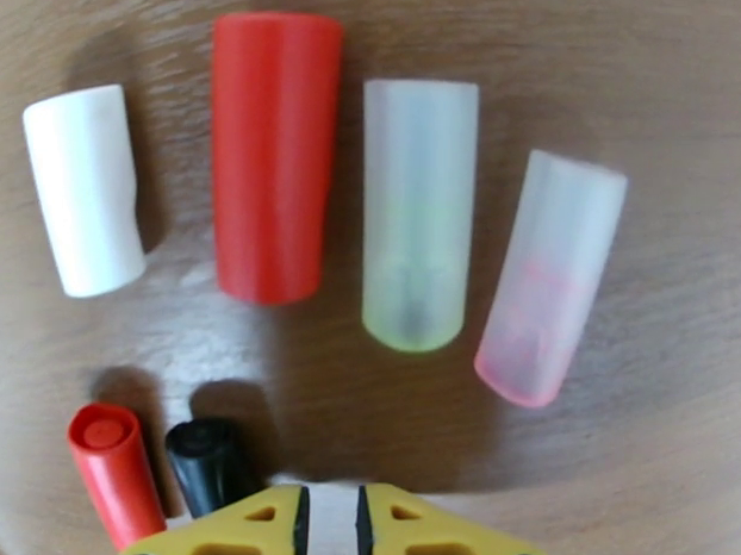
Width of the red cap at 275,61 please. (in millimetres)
16 mm.

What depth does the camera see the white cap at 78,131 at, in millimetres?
67 mm.

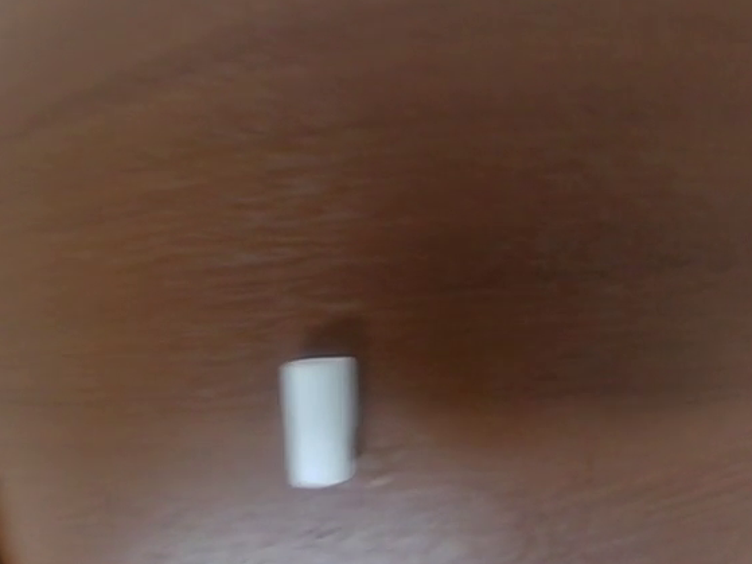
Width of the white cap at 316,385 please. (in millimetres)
19 mm.

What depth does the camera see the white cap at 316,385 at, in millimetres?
141 mm.

